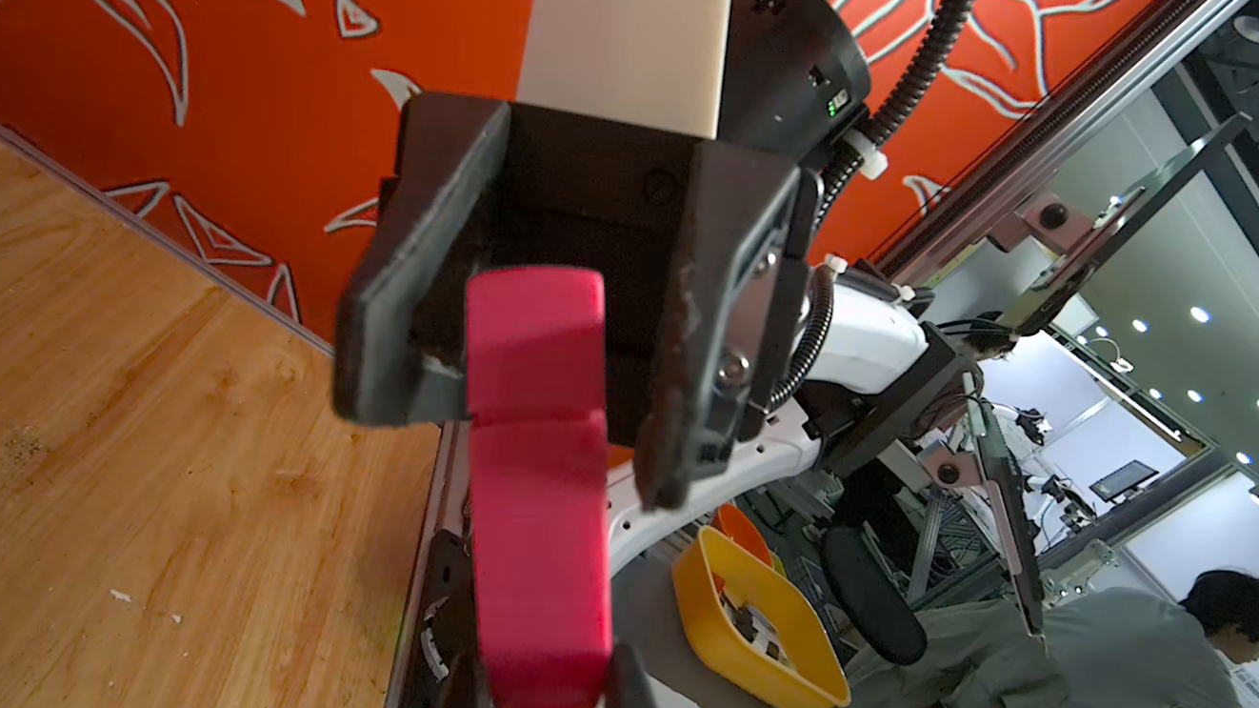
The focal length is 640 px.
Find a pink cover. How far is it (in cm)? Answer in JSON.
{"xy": [552, 631], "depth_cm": 8.1}
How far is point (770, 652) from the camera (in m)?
0.81
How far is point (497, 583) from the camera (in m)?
0.08
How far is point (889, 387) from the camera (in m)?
0.45
